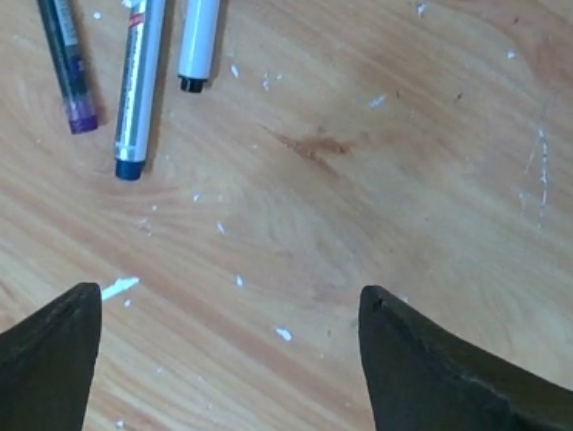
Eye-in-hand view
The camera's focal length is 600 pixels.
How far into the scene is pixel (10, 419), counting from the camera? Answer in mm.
85 mm
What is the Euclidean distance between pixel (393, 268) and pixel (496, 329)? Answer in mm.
42 mm
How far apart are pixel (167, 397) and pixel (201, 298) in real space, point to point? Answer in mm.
49 mm
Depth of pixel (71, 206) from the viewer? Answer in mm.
216 mm
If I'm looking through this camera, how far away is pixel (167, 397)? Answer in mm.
240 mm
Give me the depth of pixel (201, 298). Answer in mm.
222 mm
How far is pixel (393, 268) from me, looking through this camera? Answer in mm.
209 mm
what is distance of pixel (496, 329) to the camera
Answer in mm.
213 mm
